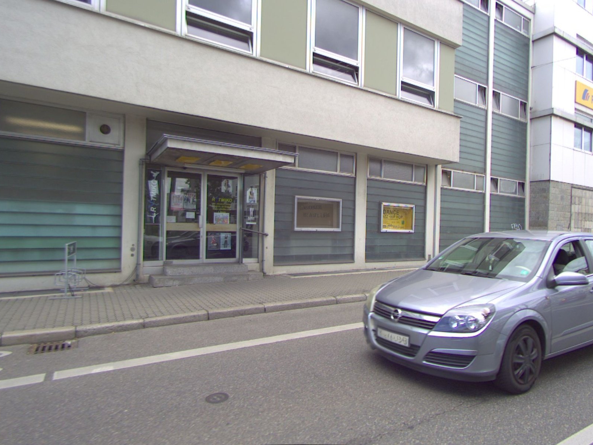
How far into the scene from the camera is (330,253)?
1137 centimetres

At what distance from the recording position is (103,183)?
817cm

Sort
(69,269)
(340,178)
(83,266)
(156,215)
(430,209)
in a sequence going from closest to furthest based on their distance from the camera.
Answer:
1. (69,269)
2. (83,266)
3. (156,215)
4. (340,178)
5. (430,209)

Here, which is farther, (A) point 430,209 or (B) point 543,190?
(B) point 543,190

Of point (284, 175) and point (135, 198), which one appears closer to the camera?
point (135, 198)

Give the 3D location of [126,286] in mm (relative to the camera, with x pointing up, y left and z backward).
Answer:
(-1342, 3688, -8030)

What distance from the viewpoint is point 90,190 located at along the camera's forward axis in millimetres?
8044

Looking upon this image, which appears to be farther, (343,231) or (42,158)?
(343,231)

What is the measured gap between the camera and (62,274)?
25.4 feet

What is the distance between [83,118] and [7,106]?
1.60 metres

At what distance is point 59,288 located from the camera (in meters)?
7.41

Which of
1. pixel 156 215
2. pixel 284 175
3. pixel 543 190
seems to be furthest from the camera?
pixel 543 190

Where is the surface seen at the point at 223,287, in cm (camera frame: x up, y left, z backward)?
(-135, 157, -790)

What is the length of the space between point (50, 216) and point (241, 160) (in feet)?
13.4

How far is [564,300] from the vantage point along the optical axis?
3.65 meters

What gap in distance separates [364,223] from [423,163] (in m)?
3.59

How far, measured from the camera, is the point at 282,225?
10.5m

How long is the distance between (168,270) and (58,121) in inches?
176

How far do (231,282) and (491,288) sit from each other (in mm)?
6098

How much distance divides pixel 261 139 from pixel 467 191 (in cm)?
934

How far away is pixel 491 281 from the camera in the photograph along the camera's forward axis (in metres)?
3.86

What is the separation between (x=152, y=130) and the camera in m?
9.66

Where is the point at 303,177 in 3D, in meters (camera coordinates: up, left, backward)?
(1.26, -0.21, -10.77)
